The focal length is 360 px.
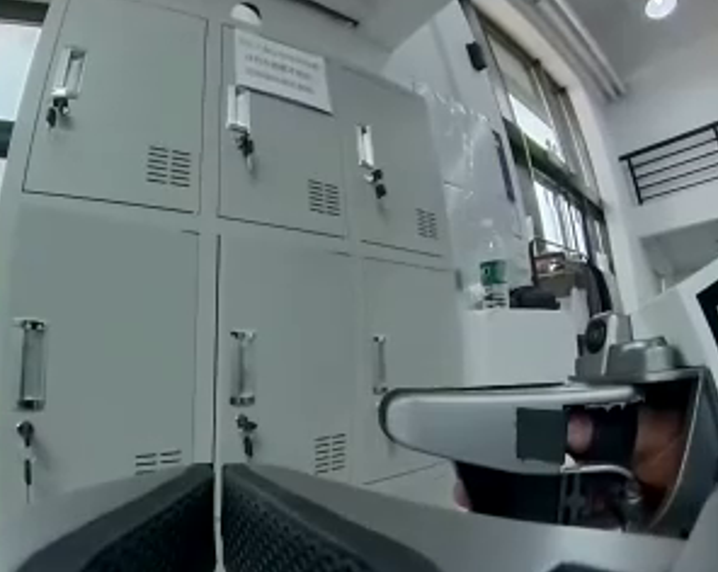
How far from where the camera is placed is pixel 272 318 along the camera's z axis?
56.1 centimetres

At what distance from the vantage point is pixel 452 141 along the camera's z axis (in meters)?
1.07

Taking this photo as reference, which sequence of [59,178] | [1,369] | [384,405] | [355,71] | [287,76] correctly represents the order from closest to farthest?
[384,405], [1,369], [59,178], [287,76], [355,71]

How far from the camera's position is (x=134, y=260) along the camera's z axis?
42.6cm

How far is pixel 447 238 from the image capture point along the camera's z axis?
3.038 feet

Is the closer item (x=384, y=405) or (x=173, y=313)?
(x=384, y=405)

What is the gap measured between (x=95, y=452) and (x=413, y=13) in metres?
2.11

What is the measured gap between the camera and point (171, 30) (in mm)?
522

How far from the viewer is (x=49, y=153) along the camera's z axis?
362mm

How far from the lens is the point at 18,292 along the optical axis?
31.4cm

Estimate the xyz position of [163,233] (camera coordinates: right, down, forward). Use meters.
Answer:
(-0.268, -0.077, 0.461)

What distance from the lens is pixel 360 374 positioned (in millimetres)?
667

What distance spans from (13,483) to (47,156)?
44.9 centimetres

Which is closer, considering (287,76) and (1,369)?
(1,369)

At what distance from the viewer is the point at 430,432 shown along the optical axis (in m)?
0.16

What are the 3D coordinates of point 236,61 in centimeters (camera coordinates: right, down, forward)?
(-19.9, -42.8, 60.3)

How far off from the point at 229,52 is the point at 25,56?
3.727 ft

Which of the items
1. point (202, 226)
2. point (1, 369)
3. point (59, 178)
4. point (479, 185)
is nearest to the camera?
point (1, 369)

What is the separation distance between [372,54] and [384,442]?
1794mm

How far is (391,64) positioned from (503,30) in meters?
3.62

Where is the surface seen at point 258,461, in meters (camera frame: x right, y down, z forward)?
(-0.134, 0.264, 0.504)

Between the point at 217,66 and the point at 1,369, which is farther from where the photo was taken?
the point at 217,66

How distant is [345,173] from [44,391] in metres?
0.65
